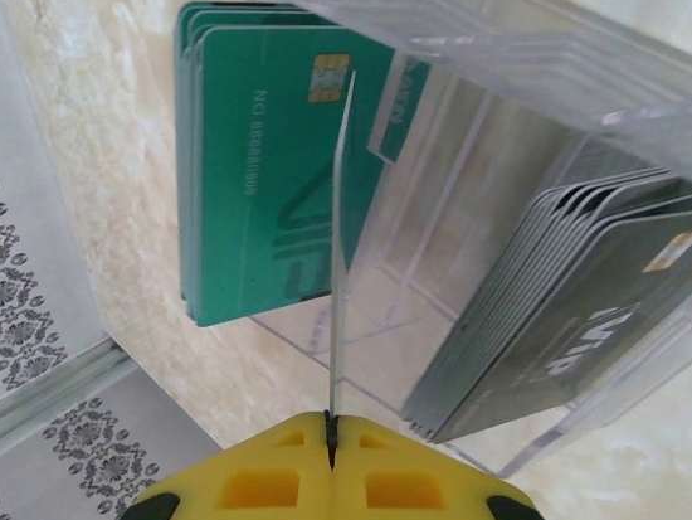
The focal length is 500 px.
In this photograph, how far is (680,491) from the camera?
0.524 ft

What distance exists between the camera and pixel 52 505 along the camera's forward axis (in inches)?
19.47

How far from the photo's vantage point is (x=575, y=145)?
0.129 meters

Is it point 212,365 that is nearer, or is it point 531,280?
point 531,280

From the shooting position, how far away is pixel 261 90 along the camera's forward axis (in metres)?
0.099

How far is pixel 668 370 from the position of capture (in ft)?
0.471

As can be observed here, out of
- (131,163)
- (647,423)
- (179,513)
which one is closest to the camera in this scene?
(179,513)

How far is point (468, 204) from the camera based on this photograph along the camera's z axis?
0.522 ft

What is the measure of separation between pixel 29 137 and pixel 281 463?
457 millimetres

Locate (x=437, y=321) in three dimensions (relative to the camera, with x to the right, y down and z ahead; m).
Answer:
(0.035, 0.024, 0.191)

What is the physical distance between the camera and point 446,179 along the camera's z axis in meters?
0.160

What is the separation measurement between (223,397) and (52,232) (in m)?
0.254

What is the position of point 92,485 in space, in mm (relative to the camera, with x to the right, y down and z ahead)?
(-270, 240, 514)

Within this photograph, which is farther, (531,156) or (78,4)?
(78,4)

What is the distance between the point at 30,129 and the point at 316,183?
403 mm

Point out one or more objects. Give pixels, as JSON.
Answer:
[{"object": "thin credit card", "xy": [336, 244]}, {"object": "clear plastic box", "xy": [502, 68]}]

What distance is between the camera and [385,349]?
0.220 m

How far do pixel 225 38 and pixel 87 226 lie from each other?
394 millimetres
